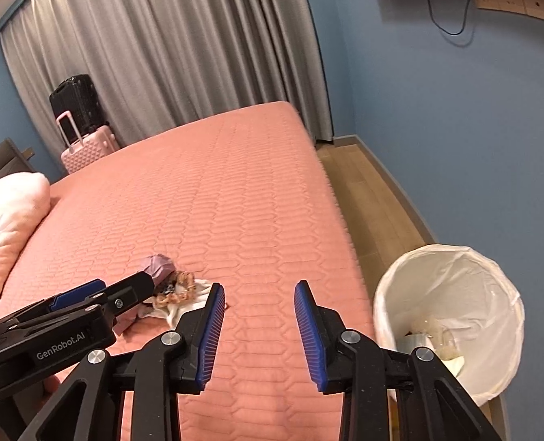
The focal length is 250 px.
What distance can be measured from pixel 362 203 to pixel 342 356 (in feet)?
3.975

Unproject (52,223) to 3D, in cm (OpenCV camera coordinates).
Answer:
(-92.4, 0.4, 75.9)

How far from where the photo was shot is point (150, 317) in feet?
1.120

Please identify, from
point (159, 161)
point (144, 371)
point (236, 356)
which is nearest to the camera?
point (144, 371)

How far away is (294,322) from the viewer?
302 millimetres

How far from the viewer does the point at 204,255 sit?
429 mm

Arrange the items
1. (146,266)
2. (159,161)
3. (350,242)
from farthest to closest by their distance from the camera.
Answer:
(159,161)
(350,242)
(146,266)

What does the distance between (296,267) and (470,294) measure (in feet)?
1.013

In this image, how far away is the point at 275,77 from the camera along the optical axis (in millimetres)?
1382

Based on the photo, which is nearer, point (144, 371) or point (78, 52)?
point (144, 371)

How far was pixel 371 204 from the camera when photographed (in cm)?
118.1

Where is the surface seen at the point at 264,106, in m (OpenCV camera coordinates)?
(-0.033, -0.546, 1.119)

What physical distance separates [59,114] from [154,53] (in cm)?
83.3

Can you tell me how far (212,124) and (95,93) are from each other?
1148mm

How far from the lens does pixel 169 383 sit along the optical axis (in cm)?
5.8

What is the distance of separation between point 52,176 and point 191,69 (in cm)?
160.0

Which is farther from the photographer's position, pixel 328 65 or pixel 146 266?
pixel 328 65

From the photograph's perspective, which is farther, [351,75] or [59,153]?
[59,153]

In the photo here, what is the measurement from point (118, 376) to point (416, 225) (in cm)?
116.1

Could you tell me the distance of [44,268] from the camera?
20.90 inches

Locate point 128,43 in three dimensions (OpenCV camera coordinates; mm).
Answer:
(-905, -1166, 1122)

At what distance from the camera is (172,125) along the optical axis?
4.933 feet

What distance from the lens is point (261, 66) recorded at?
1.326 meters
